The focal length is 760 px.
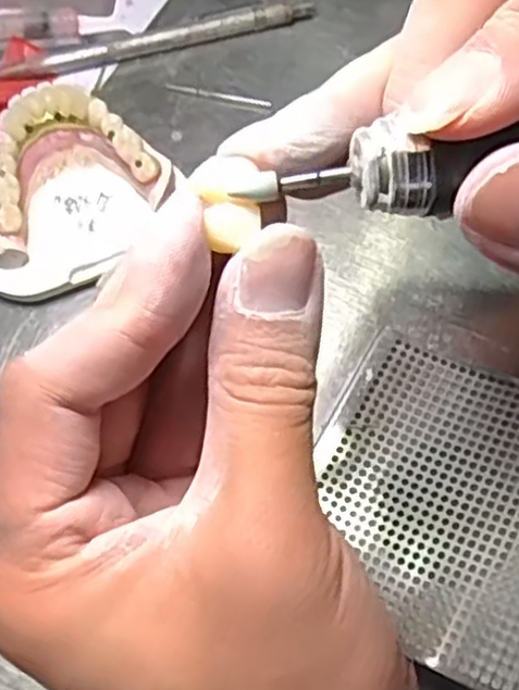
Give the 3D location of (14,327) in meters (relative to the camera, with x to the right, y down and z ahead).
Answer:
(-0.091, -0.006, 0.283)

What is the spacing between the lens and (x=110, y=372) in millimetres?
134

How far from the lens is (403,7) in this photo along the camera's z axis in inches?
13.41

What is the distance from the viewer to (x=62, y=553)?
0.445 feet

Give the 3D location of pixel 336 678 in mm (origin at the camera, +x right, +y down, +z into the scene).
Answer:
(13, 58, 129)

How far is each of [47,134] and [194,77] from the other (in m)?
0.072

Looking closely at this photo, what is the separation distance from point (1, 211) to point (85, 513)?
0.543ft

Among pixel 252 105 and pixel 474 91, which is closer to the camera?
pixel 474 91

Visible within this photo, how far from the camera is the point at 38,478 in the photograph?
135 millimetres

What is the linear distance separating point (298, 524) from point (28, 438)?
50 mm

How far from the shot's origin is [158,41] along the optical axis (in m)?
0.325

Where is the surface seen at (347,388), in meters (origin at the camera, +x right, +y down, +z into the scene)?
(0.031, 0.016, 0.270)

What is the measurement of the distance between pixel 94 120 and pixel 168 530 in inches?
7.24

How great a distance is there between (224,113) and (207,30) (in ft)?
0.123

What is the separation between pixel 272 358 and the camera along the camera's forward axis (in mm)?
142

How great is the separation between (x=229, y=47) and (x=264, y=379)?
0.753 ft

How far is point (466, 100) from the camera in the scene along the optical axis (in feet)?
0.407

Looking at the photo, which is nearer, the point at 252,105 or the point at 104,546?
the point at 104,546

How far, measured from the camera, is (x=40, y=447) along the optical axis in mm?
135

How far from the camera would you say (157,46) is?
0.326 meters
